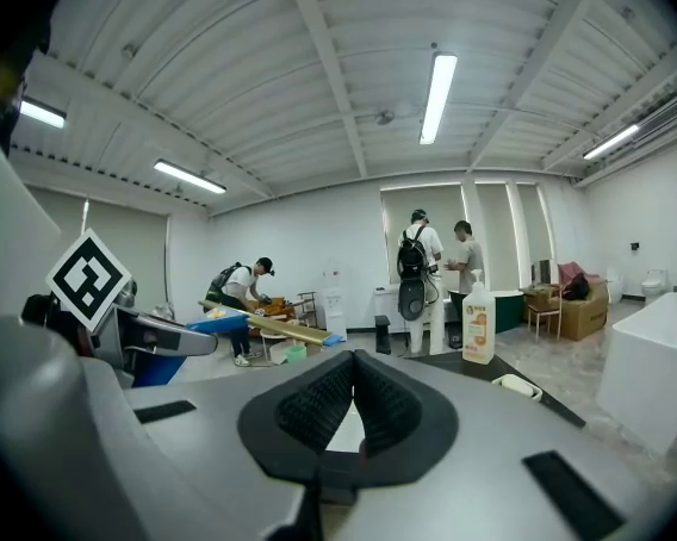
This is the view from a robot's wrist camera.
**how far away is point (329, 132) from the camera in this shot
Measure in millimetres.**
2090

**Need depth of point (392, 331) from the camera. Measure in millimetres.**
2680

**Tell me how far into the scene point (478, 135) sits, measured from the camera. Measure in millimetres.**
1892

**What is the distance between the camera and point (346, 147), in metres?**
2.418

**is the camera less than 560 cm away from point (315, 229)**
yes

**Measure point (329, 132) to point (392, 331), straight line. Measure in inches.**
120.7

